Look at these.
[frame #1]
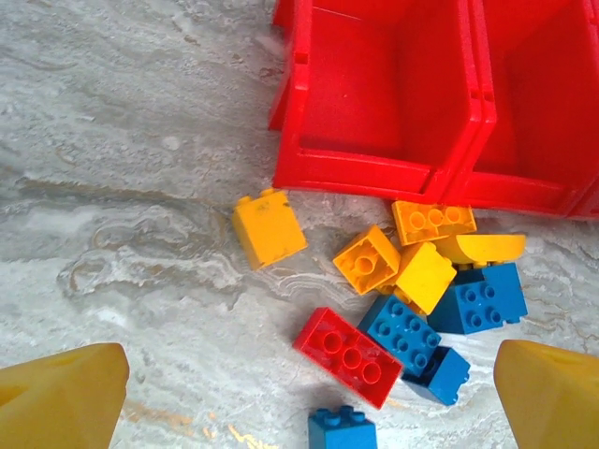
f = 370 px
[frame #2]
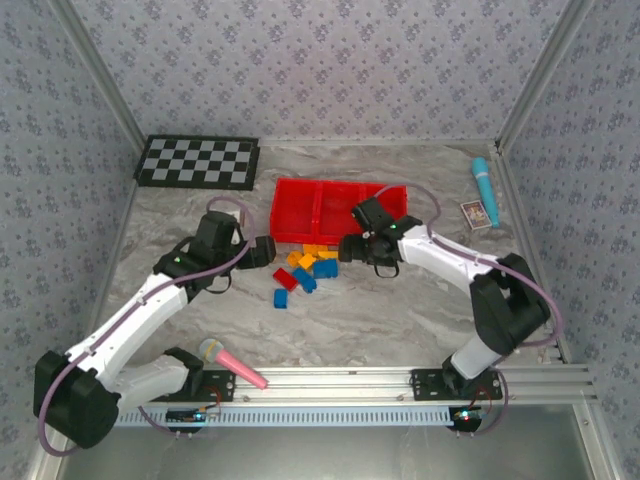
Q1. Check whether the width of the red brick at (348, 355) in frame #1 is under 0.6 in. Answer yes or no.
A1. No

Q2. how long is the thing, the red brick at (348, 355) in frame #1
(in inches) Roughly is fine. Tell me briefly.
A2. 3 in.

